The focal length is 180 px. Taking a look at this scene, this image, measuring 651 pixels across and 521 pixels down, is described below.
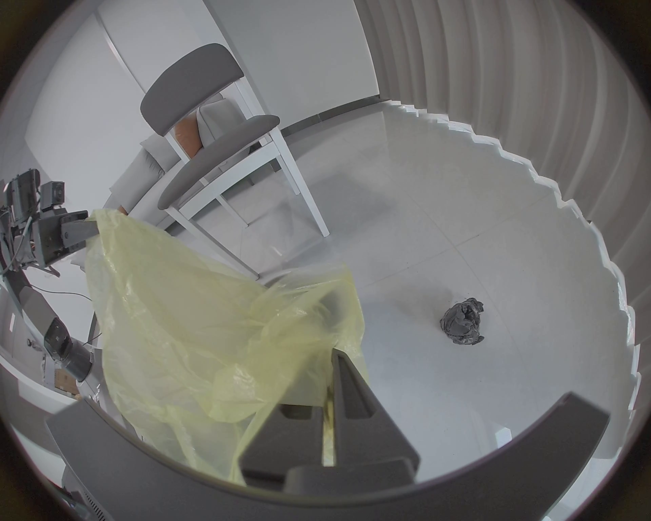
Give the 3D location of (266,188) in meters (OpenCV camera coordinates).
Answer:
(-0.380, -0.466, 1.065)

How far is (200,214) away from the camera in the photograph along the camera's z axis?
1.297 metres

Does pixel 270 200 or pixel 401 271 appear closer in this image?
pixel 401 271

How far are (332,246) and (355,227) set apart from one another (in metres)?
0.114

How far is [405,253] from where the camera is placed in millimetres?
536

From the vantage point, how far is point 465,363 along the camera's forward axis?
32.6cm

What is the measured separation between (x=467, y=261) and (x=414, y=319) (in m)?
0.253

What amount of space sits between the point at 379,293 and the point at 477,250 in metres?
0.356

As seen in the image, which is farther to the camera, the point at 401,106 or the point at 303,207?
the point at 401,106

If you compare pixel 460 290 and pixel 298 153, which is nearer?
pixel 460 290

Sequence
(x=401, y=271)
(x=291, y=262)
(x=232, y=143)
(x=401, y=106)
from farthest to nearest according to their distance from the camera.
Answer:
(x=401, y=106) > (x=291, y=262) > (x=401, y=271) > (x=232, y=143)

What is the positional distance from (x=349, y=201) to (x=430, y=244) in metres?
0.387

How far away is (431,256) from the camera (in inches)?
19.72

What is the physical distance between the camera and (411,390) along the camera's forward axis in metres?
0.343

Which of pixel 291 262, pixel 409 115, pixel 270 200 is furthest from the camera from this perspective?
pixel 409 115

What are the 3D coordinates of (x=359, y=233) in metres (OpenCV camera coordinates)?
(0.127, -0.098, 0.638)

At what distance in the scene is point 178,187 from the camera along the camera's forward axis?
329mm

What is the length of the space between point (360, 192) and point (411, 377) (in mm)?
714

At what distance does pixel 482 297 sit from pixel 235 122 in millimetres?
1430

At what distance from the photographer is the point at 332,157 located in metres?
1.015

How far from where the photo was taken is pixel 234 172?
1.264 ft

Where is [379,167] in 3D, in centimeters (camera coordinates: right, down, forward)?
(27.6, -47.2, 81.3)

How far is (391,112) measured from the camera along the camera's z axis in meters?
1.221
